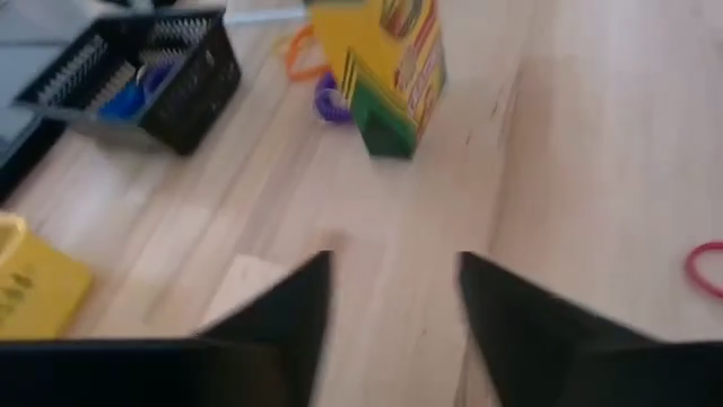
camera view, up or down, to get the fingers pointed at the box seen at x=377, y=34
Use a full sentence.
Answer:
From the wrist cam's viewpoint, getting the tool on the box seen at x=377, y=34 means going up.
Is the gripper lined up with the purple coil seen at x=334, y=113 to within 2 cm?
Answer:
nope
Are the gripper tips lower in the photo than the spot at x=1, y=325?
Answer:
Nope.
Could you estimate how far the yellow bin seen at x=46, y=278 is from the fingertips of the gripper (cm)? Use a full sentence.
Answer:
The yellow bin seen at x=46, y=278 lies roughly 21.2 cm from the fingertips.
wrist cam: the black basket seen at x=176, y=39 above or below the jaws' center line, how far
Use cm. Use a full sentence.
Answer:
In the wrist view, the vertical jog that puts the tool tip in line with the black basket seen at x=176, y=39 is 8.3 cm up.
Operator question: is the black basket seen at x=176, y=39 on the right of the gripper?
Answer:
nope
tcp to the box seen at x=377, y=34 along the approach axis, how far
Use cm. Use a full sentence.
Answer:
For the fingertips to be even with the box seen at x=377, y=34, the arm must advance 6.7 cm.
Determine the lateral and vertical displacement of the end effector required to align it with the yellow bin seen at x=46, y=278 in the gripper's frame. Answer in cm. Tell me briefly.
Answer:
Move the gripper 18.9 cm left and 5.2 cm down.
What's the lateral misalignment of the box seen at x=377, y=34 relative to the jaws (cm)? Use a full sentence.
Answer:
Seen from the wrist camera, the box seen at x=377, y=34 is offset from the fingertips by 0.5 cm left.
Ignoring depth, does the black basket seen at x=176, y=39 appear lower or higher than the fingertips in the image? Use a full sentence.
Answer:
In the image, the black basket seen at x=176, y=39 appears higher than the fingertips.
